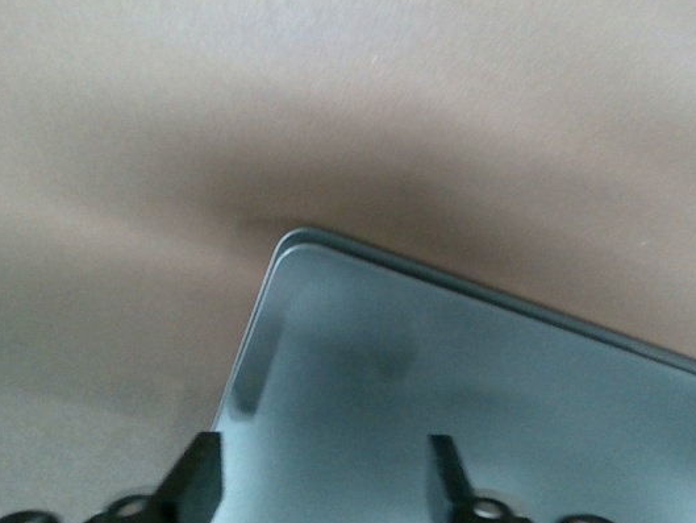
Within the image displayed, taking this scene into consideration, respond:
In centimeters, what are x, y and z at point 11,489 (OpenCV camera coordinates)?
(-12.2, 8.3, 18.6)

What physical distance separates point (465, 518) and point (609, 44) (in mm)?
130

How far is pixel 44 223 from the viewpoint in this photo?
15.0 centimetres

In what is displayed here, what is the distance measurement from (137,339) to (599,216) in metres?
0.15

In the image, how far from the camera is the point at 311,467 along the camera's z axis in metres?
0.18

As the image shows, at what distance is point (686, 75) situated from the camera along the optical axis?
0.14 m

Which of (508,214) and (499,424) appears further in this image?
(499,424)

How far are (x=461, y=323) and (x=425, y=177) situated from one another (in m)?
0.05

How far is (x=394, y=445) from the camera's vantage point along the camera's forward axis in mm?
182

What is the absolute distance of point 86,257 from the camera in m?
0.15

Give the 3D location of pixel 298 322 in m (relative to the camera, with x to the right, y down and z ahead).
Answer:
(-0.016, 0.019, 0.162)

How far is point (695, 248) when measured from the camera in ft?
0.55

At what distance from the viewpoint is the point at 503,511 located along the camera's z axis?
11.0 cm

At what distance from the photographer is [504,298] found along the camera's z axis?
0.17 metres

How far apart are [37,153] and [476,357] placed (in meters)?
0.15

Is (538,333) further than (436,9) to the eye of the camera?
Yes

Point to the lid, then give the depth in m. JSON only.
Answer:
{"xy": [459, 377], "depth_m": 0.173}
